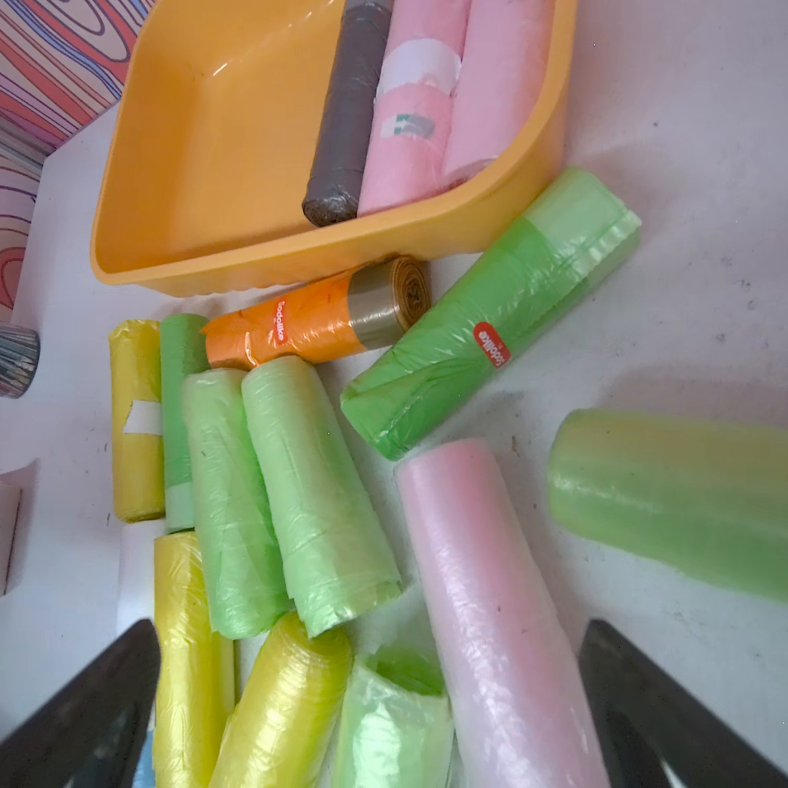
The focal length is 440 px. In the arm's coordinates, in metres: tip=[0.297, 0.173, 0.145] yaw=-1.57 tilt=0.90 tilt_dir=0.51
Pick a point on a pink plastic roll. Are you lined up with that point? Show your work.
Pink plastic roll: at (510, 668)
Going straight down, the gripper lands at: (498, 597)
Offset right in the image ≈ 0.003 m
Offset up in the image ≈ -0.022 m
Image right, in the arm's axes = (cos(yaw), sin(yaw)) = (cos(-1.57), sin(-1.57)) = (0.001, -1.000)
Image up, in the arm's axes = (-sin(yaw), cos(yaw)) = (1.000, 0.001)
Move = offset right × image right + offset up × image up = 0.003 × (0.001, -1.000) + (-0.022) × (1.000, 0.001) = (-0.022, -0.003) m
Goal = tip + move = (0.297, 0.173) + (-0.022, -0.003) = (0.275, 0.170) m
Distance to move = √((-0.022)² + (-0.003)²) = 0.022 m
Lined up (within 0.02 m)? 0.022 ≥ 0.02, so no
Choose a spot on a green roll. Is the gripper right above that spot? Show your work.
Green roll: at (571, 239)
Going straight down, the gripper lands at: (498, 597)
Offset right in the image ≈ 0.042 m
Offset up in the image ≈ 0.131 m
Image right, in the arm's axes = (cos(yaw), sin(yaw)) = (cos(-1.57), sin(-1.57)) = (0.001, -1.000)
Image up, in the arm's axes = (-sin(yaw), cos(yaw)) = (1.000, 0.001)
Move = offset right × image right + offset up × image up = 0.042 × (0.001, -1.000) + 0.131 × (1.000, 0.001) = (0.131, -0.042) m
Goal = tip + move = (0.297, 0.173) + (0.131, -0.042) = (0.428, 0.131) m
Distance to move = √(0.131² + (-0.042)²) = 0.138 m
Lined up (within 0.02 m)? 0.138 ≥ 0.02, so no
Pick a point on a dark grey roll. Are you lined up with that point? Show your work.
Dark grey roll: at (331, 201)
Going straight down, the gripper lands at: (498, 597)
Offset right in the image ≈ -0.081 m
Offset up in the image ≈ 0.197 m
Image right, in the arm's axes = (cos(yaw), sin(yaw)) = (cos(-1.57), sin(-1.57)) = (0.001, -1.000)
Image up, in the arm's axes = (-sin(yaw), cos(yaw)) = (1.000, 0.001)
Move = offset right × image right + offset up × image up = -0.081 × (0.001, -1.000) + 0.197 × (1.000, 0.001) = (0.197, 0.081) m
Goal = tip + move = (0.297, 0.173) + (0.197, 0.081) = (0.494, 0.254) m
Distance to move = √(0.197² + 0.081²) = 0.213 m
Lined up (within 0.02 m)? 0.213 ≥ 0.02, so no
